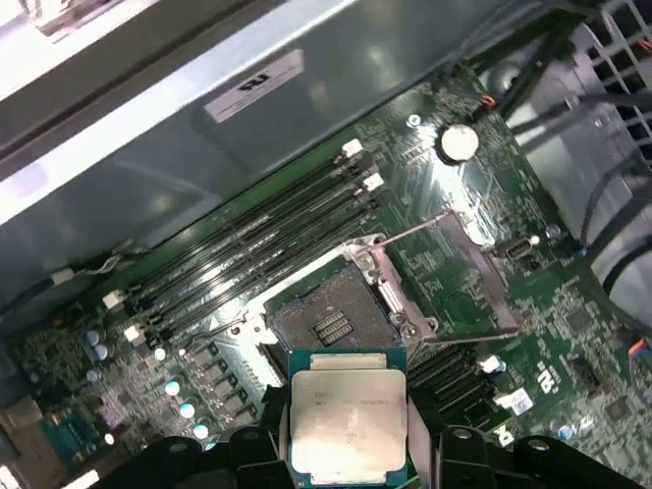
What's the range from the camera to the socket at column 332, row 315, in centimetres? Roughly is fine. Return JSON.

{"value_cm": 23}

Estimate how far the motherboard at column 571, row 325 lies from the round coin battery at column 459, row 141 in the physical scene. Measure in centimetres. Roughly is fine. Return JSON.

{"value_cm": 12}

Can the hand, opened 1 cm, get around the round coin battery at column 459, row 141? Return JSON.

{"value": false}

